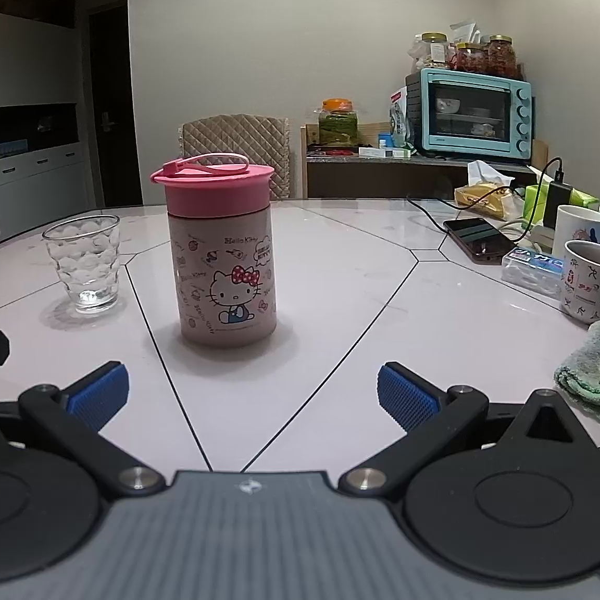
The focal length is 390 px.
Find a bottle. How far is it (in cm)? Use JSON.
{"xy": [217, 205], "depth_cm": 26.5}
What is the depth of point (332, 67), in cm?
131.5
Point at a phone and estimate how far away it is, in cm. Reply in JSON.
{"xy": [483, 244], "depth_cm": 45.3}
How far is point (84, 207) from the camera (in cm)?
300.8
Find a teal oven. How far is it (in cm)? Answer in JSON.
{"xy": [457, 114], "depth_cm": 108.6}
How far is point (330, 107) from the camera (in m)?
1.271
